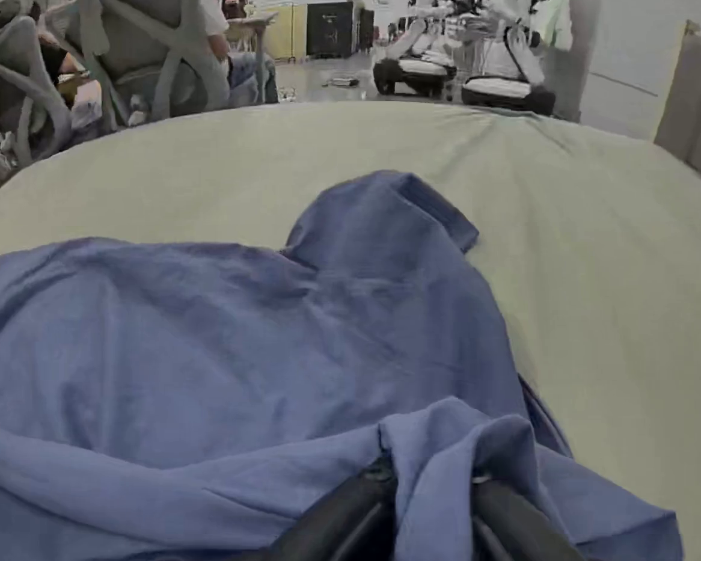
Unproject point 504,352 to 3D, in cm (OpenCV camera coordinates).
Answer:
(6.7, 3.2, 13.7)

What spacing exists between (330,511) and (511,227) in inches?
10.61

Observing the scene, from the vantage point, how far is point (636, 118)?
190.8 centimetres

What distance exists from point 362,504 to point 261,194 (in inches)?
12.60

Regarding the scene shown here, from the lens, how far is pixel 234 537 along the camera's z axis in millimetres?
99

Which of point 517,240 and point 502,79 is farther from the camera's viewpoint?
point 502,79

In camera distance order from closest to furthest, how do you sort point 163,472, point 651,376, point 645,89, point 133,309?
point 163,472, point 651,376, point 133,309, point 645,89

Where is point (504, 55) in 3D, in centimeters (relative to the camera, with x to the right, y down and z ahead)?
(130.5, -217.7, 255.7)

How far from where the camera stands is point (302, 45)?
590.5cm

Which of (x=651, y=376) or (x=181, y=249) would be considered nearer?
(x=651, y=376)

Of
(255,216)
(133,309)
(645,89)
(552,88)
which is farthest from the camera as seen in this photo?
(552,88)

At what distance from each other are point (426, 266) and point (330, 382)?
0.086 meters

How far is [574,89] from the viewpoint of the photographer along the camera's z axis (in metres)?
2.113

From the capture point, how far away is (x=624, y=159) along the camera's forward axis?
0.451 metres

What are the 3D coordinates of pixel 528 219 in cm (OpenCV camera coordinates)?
(16.2, -5.9, 28.4)

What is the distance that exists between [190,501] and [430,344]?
12.5 cm

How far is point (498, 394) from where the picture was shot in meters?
0.127

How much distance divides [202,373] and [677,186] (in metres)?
0.685

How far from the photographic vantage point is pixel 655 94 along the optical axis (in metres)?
1.701

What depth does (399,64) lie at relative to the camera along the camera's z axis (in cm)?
284.4

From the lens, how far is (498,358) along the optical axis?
0.136 meters

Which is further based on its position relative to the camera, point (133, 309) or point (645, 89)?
point (645, 89)

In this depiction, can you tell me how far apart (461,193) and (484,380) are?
0.239m
